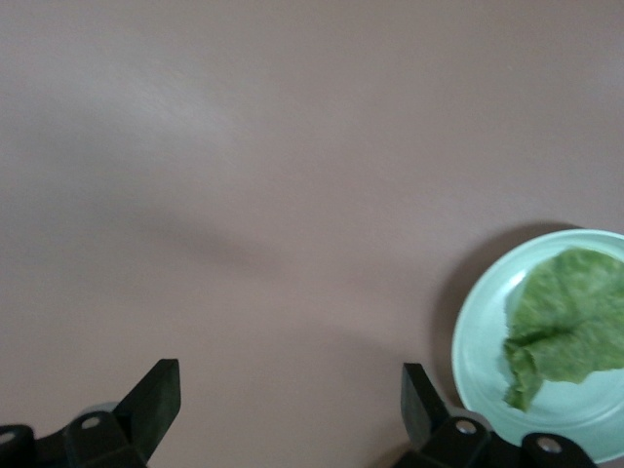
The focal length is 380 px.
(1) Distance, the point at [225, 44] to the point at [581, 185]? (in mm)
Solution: That's roughly 321 millimetres.
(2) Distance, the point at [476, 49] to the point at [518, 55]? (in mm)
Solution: That's roughly 35 millimetres.
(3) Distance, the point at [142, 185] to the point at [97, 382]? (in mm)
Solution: That's roughly 182 millimetres.
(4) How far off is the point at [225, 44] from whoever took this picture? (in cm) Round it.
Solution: 31 centimetres from the camera.
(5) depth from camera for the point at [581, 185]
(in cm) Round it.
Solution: Roughly 32 centimetres.
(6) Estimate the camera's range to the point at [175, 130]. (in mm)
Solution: It's roughly 315 millimetres from the lens.
